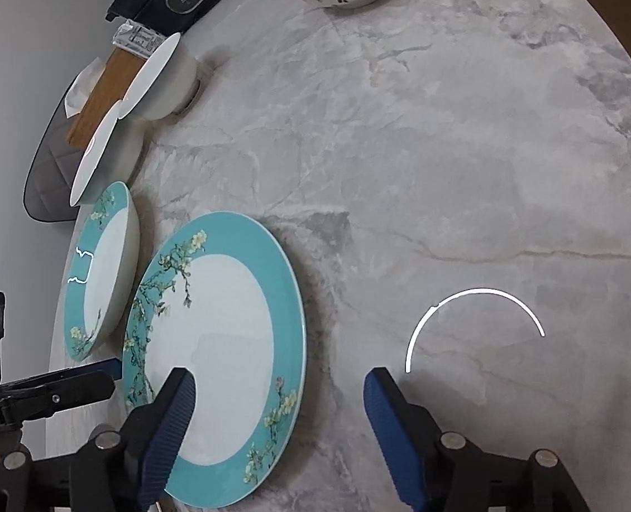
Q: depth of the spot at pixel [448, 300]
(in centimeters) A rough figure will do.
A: 13 centimeters.
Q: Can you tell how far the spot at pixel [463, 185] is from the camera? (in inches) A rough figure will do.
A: It's roughly 5 inches from the lens.
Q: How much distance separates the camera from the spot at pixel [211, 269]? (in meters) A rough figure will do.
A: The camera is 0.21 meters from the spot at pixel [211, 269].
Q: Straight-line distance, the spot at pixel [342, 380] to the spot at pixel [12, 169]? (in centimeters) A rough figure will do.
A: Looks like 120 centimeters.
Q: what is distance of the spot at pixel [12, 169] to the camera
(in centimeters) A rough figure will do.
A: Around 75 centimeters.
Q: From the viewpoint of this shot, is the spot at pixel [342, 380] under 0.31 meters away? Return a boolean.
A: True
